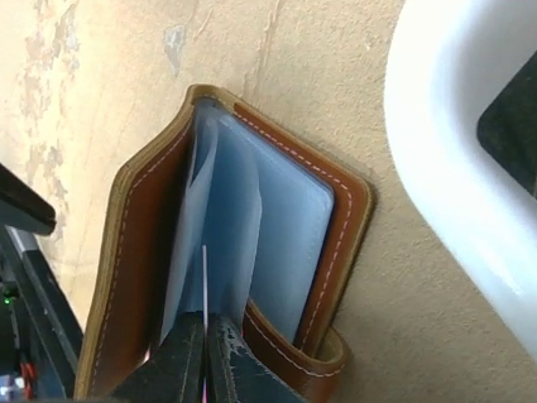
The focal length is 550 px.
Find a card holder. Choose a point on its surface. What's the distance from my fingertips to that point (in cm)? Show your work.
Where the fingertips would meet: pixel (207, 329), depth ≈ 14.8 cm
Card holder: pixel (313, 196), depth ≈ 13.5 cm
Forward = object depth - fingertip depth = 13.5 - 14.8 = -1.3 cm
Right of the fingertips ≈ 2.6 cm
Down from the fingertips ≈ -3.5 cm
Distance = √(forward² + right² + down²) = √((-1.3)² + 2.6² + (-3.5)²) = 4.5 cm
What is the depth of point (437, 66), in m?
0.066
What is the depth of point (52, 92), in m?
0.318
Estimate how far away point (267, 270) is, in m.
0.152
